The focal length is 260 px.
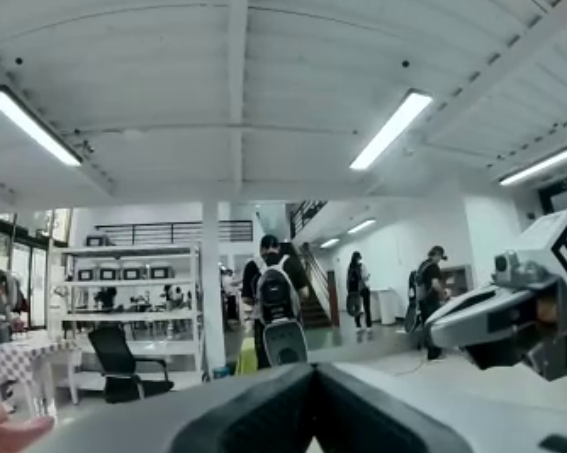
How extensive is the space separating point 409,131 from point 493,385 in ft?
9.19

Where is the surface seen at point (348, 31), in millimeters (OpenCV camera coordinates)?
(391, -1272, 1408)

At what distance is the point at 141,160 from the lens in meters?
2.83

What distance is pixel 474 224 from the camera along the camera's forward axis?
310.7 cm

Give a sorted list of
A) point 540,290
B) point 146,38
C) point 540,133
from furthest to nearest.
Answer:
point 540,133 > point 146,38 > point 540,290

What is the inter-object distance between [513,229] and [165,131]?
493.8 centimetres

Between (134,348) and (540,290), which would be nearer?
(540,290)

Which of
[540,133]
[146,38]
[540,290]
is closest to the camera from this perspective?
[540,290]

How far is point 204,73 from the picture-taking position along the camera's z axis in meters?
1.73

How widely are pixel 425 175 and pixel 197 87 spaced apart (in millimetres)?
3385

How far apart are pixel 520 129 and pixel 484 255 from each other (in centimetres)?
178.8

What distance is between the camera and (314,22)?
1.36 metres

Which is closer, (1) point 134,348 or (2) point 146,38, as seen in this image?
(2) point 146,38

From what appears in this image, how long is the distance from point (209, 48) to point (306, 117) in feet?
3.53

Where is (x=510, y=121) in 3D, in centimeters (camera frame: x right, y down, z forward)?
(251.4, -125.0, 215.3)

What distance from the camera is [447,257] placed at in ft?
11.37

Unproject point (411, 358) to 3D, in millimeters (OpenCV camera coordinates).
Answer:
(1774, 1861, 3040)

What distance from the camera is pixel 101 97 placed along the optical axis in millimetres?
1772

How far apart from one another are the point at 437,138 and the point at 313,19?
174.2 cm

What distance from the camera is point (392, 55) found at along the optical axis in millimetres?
1563

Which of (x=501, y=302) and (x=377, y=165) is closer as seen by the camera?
(x=501, y=302)

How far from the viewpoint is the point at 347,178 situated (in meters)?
3.77

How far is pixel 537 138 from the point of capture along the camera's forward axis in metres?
2.38
